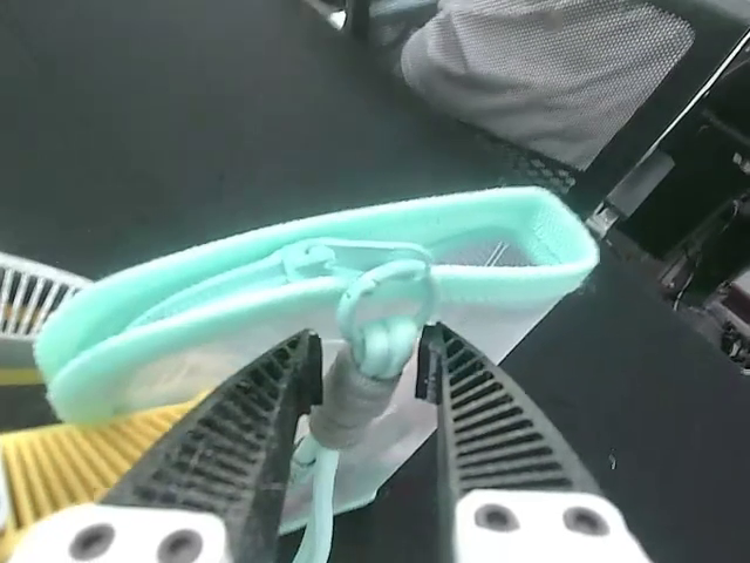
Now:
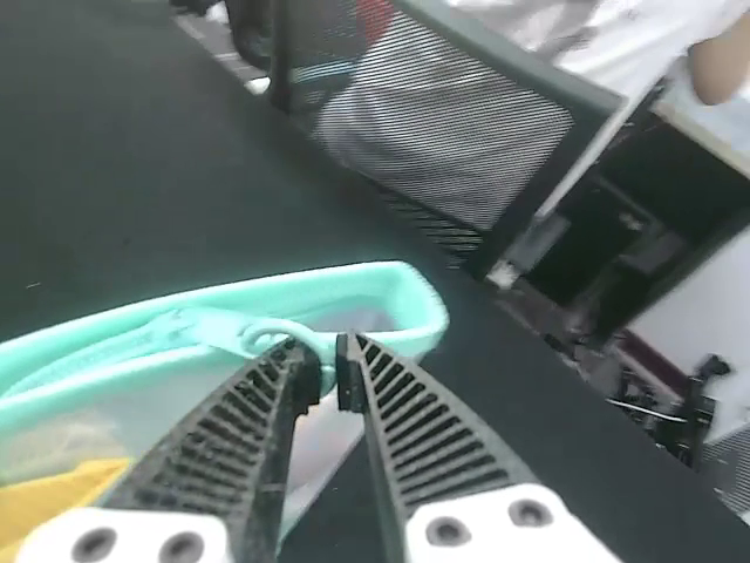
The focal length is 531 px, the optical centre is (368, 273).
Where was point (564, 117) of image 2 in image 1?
[684, 33]
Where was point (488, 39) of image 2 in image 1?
out of view
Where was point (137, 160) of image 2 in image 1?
[222, 98]
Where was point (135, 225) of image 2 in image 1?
[222, 163]
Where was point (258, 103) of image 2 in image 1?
[339, 36]
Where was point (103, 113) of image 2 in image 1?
[188, 51]
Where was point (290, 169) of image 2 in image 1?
[373, 105]
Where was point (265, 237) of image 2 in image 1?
[350, 175]
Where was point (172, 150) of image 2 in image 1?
[256, 88]
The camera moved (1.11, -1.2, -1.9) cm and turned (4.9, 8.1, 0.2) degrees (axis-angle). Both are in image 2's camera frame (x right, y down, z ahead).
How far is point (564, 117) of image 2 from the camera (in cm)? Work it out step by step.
Same point in image 1: (684, 33)
Lens distortion: small
With the camera's turn undone = (684, 33) rotated by (-4.9, -8.1, -0.2) degrees = (581, 99)
Disparity in y = 99 − 117 = -18 px
Pixels from centre = 99 − 273 = -174 px
Depth = (focal length × move down − pixels from centre × move ahead) / disparity = (531 × (-1.2) − (-174) × (-1.9)) / (-18) = (-637.2 − 330.6) / (-18) = -967.8 / (-18) = 53.8 cm
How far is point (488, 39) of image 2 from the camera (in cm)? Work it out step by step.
Same point in image 1: out of view, so can't triangulate
Depth ≈ 55.4 cm
